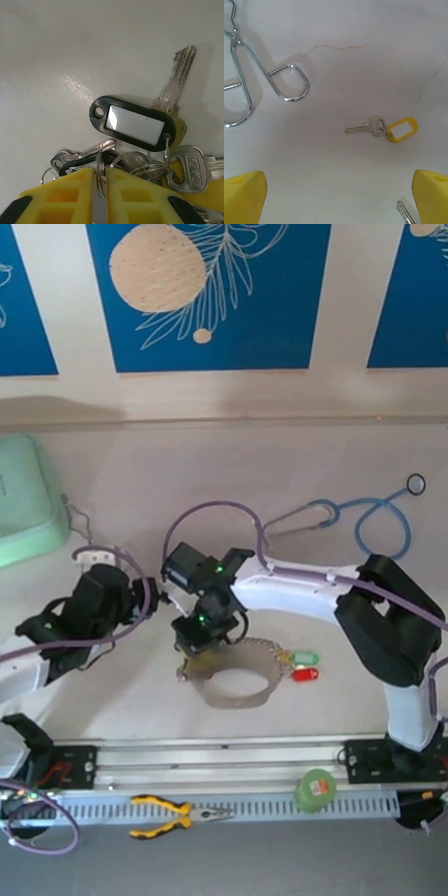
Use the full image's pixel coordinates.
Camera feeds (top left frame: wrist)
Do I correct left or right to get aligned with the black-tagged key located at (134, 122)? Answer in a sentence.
To line up with the black-tagged key located at (134, 122), the gripper must shift right.
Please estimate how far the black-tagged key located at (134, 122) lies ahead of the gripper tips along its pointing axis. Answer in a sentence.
Along the gripper's pointing direction, the black-tagged key located at (134, 122) lies ahead of the fingertips by 0.019 metres.
